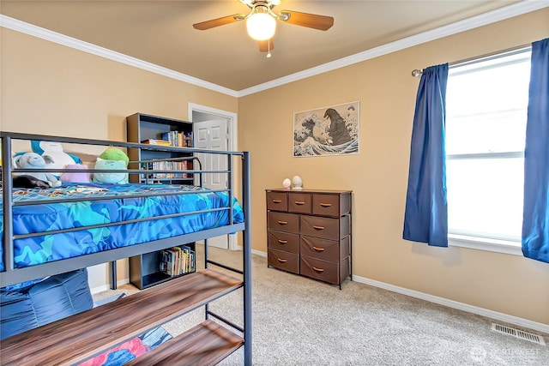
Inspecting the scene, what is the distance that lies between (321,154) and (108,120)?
2.39 m

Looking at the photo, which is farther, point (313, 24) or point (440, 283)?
point (440, 283)

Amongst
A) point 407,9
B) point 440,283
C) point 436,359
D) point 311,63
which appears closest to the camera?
point 436,359

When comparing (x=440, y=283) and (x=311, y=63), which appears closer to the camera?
(x=440, y=283)

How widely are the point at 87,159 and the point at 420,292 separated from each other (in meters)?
3.52

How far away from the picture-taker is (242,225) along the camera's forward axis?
1.58 meters

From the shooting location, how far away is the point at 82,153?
2.53 m

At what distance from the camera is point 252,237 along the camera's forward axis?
3.97 m

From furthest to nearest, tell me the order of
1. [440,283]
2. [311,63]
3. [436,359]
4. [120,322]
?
[311,63] → [440,283] → [436,359] → [120,322]

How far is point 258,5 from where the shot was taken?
5.85 ft

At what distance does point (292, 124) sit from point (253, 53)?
1025 millimetres

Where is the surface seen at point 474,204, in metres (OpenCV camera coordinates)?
(1.80, 0.19, 2.32)

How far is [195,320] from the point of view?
85.4 inches

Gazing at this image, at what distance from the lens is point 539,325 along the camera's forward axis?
1981 millimetres

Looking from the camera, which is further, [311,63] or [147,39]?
[311,63]

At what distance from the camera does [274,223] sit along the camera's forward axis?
322 cm

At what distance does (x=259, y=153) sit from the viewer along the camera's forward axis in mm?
3832

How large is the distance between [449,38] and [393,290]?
8.04 feet

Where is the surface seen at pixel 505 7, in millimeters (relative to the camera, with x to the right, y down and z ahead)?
(1800, -1369, 2012)

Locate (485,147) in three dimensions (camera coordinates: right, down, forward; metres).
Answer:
(1.84, -0.31, 2.25)

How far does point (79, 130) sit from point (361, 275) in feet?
10.8

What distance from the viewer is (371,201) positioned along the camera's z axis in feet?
9.23

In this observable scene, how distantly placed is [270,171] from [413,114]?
1.92m
